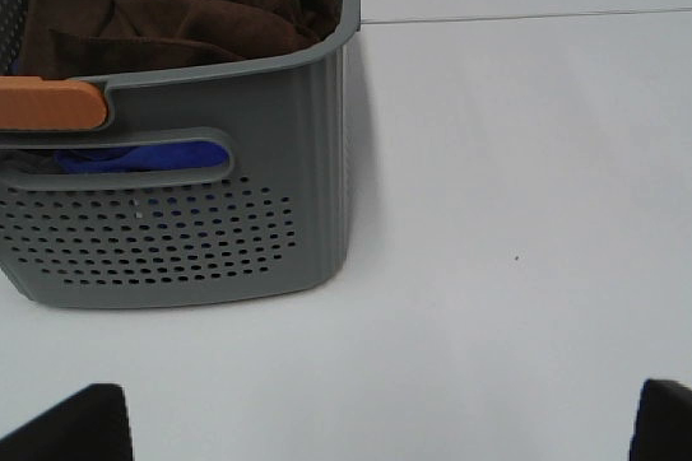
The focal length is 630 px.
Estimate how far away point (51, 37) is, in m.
0.414
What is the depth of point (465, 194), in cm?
52.0
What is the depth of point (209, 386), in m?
0.402
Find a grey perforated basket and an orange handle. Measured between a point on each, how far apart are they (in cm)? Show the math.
Grey perforated basket: pixel (252, 226), depth ≈ 38.4 cm
Orange handle: pixel (12, 103), depth ≈ 29.0 cm
Offset across the image ≈ 10.3 cm
Depth offset = 38.4 - 29.0 = 9.4 cm
Total distance = √(offset across the image² + depth offset²) = √(10.3² + 9.4²) = 13.9 cm
